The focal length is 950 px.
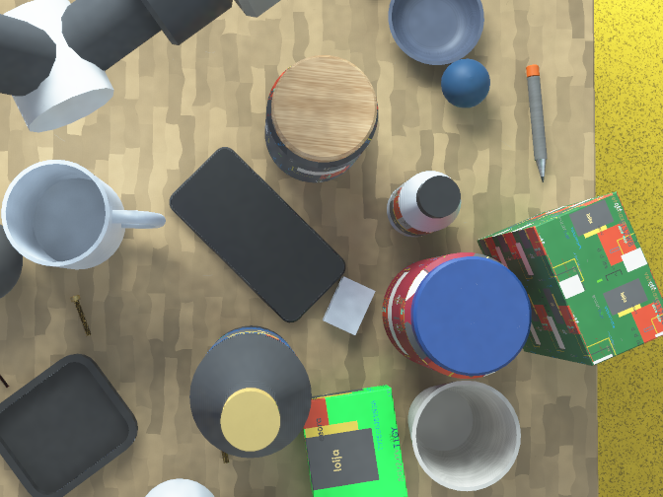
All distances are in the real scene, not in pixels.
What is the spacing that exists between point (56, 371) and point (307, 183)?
0.254 meters

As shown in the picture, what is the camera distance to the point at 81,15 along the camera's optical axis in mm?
566

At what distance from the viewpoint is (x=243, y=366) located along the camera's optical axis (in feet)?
1.815

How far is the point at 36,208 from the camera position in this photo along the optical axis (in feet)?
2.502

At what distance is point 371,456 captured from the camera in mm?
751

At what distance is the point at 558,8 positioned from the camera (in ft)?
2.660

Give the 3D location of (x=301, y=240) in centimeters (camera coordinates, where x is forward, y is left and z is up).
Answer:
(77.5, 2.5, 0.7)

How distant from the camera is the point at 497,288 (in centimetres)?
65.4

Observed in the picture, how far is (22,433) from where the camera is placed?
754mm

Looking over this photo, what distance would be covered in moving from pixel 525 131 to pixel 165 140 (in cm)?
30.1

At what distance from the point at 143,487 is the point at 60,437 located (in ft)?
0.256

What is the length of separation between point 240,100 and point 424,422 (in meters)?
0.306

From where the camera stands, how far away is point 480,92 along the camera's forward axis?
766 mm

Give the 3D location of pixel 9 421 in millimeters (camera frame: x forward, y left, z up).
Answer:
(754, 259, -139)

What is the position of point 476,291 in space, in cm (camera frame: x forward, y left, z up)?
(65.3, -9.9, -2.9)

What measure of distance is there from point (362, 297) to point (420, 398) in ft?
0.312

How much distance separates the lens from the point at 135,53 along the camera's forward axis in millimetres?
779
